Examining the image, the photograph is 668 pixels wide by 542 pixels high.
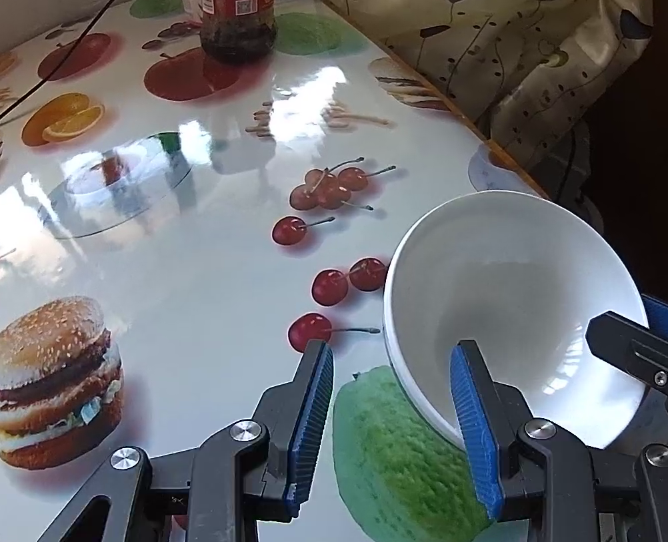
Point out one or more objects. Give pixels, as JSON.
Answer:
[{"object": "black cable", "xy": [25, 95]}]

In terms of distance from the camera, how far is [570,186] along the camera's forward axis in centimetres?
55.9

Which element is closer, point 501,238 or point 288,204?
point 501,238

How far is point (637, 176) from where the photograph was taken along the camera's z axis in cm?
69.3

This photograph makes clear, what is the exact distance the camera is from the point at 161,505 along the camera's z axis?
70 mm

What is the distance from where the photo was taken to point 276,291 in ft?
0.649

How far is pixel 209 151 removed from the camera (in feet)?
0.794

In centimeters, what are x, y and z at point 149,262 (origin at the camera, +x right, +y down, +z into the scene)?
(-9.7, -0.3, 20.0)

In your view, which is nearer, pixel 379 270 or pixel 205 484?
pixel 205 484

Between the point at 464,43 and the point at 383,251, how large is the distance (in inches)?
12.46

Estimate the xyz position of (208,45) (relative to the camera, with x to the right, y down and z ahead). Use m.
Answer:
(-0.107, -0.179, 0.285)

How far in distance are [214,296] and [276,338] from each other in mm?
38

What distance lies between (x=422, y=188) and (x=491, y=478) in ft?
0.631

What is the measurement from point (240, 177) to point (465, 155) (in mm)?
144

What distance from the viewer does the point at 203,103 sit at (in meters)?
0.266

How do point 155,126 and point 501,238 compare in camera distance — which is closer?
point 501,238

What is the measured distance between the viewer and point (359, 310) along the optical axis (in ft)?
0.640

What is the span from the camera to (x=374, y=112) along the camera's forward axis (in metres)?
0.269
